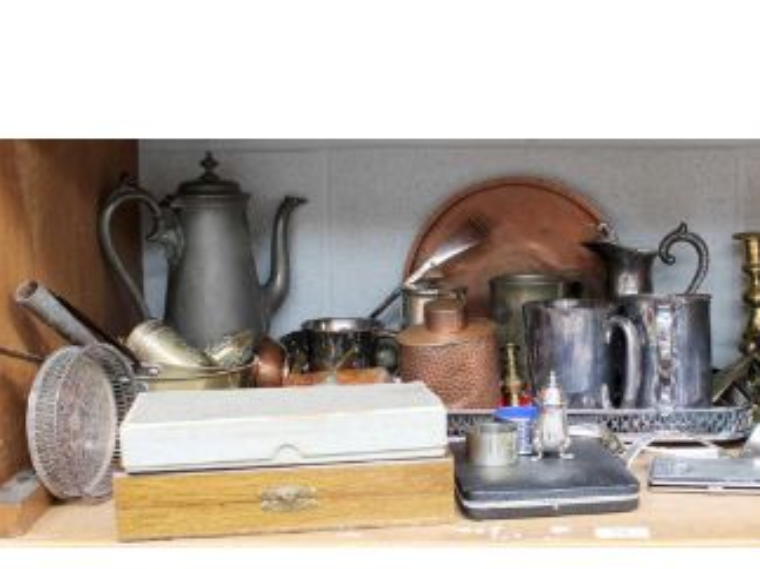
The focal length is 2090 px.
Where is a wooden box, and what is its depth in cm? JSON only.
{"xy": [285, 499], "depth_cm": 200.1}
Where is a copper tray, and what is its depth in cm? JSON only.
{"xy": [516, 236], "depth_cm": 254.0}
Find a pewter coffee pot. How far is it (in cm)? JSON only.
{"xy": [208, 257], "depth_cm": 240.5}
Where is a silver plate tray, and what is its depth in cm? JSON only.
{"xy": [643, 422], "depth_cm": 229.7}
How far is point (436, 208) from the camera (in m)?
2.549
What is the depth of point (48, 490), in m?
2.098
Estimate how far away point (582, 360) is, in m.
2.287
